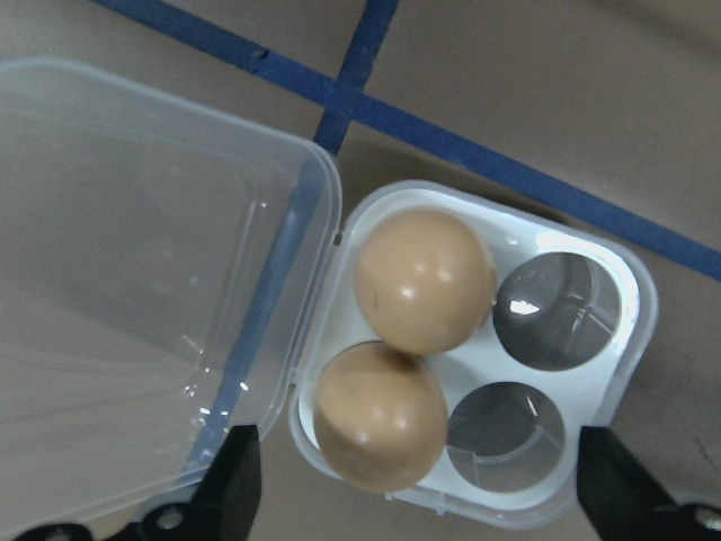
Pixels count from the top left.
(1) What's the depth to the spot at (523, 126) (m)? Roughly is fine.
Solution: 0.19 metres
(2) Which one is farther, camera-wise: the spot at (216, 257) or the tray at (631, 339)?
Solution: the spot at (216, 257)
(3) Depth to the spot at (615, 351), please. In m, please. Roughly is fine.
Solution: 0.17 metres
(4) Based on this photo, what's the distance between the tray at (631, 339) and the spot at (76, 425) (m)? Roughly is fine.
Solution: 0.21 metres
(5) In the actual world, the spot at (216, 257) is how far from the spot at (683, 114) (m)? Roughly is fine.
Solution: 0.18 metres
